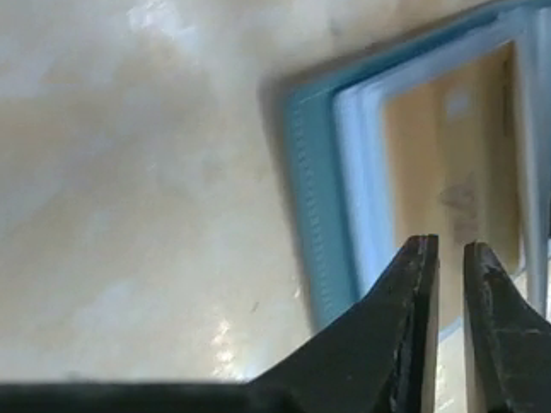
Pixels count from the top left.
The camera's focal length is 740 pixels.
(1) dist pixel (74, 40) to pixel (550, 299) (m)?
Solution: 0.213 m
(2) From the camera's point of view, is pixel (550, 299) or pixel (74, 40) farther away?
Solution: pixel (550, 299)
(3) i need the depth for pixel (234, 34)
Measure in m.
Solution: 0.166 m
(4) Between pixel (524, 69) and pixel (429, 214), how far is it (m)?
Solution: 0.051 m
